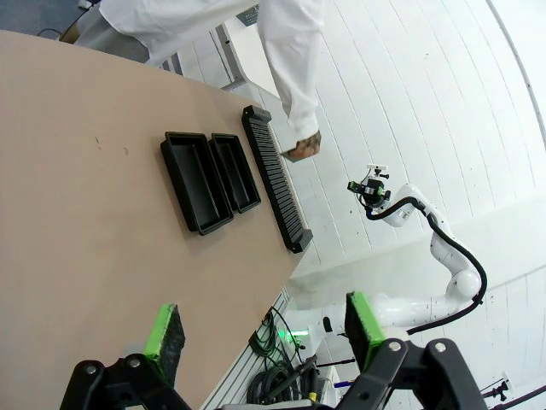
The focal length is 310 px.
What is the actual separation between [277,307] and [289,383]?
28.0 cm

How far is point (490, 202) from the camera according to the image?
1.739m

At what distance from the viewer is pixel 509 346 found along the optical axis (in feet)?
5.995

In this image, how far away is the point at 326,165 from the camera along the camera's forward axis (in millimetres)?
2046

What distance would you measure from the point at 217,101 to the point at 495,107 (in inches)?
75.04

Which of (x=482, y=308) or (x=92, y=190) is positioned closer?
(x=92, y=190)

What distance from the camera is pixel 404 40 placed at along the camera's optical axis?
1.732 m

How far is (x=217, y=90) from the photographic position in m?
0.819

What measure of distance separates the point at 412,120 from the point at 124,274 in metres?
1.948

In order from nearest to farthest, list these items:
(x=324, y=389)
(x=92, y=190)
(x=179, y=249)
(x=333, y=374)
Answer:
(x=92, y=190) < (x=179, y=249) < (x=324, y=389) < (x=333, y=374)

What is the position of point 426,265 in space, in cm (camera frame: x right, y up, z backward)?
(106.5, -38.7, -193.3)

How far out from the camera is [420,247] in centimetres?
193.3

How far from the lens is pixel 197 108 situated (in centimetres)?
67.9

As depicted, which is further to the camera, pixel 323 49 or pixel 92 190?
pixel 323 49

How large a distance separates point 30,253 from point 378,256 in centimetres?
205.9

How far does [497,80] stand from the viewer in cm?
159.0

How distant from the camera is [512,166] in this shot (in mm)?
1652

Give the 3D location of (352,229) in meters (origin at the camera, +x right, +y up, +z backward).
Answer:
(0.554, -0.138, -2.070)

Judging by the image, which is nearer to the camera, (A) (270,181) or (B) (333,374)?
(A) (270,181)

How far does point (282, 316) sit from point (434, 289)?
1.423 meters

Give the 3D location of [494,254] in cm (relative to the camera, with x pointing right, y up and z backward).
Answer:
(154.5, -31.7, -174.2)

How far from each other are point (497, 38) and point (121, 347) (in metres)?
2.554

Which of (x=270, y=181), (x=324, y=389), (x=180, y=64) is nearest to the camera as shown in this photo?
(x=270, y=181)
